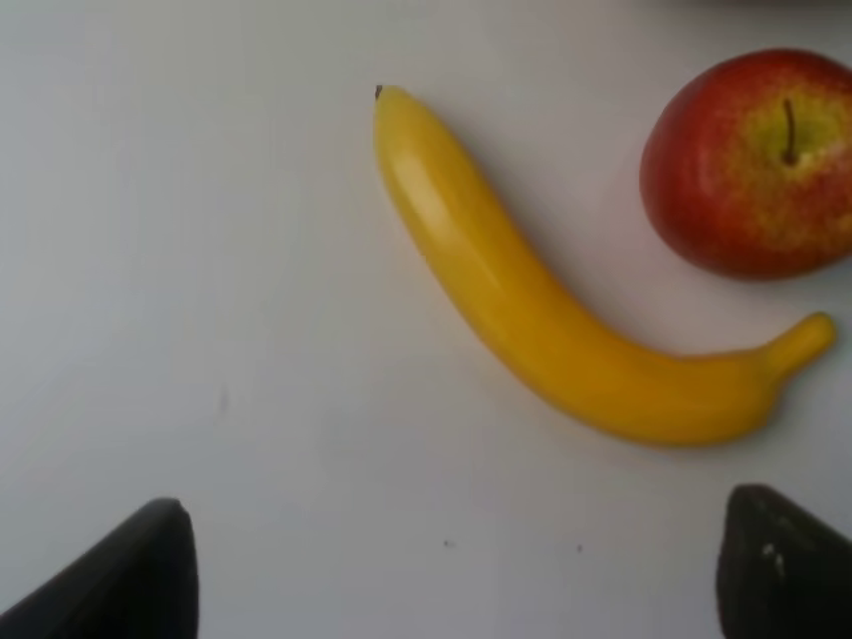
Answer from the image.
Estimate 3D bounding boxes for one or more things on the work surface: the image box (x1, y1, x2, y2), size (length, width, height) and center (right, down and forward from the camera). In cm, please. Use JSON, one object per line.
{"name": "yellow banana", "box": [374, 87, 835, 445], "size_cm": [19.0, 7.6, 3.9], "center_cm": [5.3, -0.8, 30.1]}

